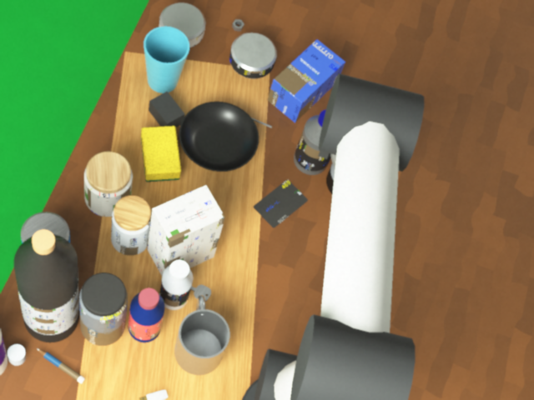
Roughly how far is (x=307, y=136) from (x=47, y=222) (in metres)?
0.457

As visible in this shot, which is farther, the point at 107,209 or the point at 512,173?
the point at 512,173

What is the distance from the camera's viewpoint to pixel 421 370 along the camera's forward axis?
1.693 metres

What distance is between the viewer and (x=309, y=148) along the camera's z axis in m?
1.748

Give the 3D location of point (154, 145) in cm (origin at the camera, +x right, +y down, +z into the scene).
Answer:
(-19.4, -9.4, 176.0)

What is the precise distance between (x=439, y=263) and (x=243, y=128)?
422 mm

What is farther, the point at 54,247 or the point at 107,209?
the point at 107,209

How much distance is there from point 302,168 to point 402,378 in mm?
836

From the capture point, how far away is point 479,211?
1.842 meters

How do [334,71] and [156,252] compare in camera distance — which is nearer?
[156,252]

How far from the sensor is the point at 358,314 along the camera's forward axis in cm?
105.5

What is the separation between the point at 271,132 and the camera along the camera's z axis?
1847 millimetres

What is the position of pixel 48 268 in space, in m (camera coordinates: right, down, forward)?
(-0.297, 0.094, 1.388)

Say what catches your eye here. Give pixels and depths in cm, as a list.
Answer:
- mug [201, 340]: 165.2 cm
- box [305, 81]: 182.0 cm

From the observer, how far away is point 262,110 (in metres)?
1.864

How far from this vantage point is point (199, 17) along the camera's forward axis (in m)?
1.889

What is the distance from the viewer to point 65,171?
5.743 feet

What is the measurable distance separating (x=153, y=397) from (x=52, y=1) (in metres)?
1.736
